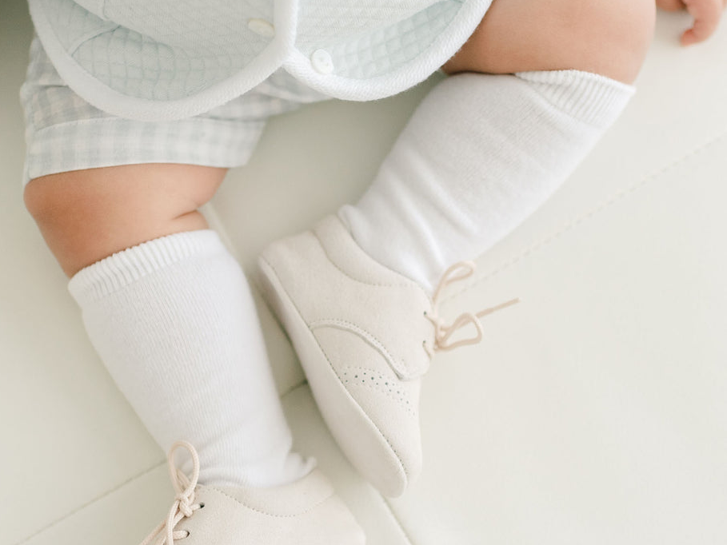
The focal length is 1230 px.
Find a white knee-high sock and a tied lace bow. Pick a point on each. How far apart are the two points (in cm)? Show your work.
White knee-high sock: at (480, 166), depth ≈ 49.8 cm
Tied lace bow: at (168, 523), depth ≈ 47.3 cm
Difference across the image ≈ 18.8 cm
Depth difference = 49.8 − 47.3 = 2.5 cm
Total distance = √(difference across the image² + depth difference²) = √(18.8² + 2.5²) = 19.0 cm
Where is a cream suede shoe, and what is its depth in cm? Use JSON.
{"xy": [363, 343], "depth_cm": 49.2}
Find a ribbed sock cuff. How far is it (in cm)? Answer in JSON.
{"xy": [141, 263], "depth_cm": 47.9}
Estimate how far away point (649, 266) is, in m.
0.524
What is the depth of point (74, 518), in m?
0.507
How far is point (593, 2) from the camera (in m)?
0.482
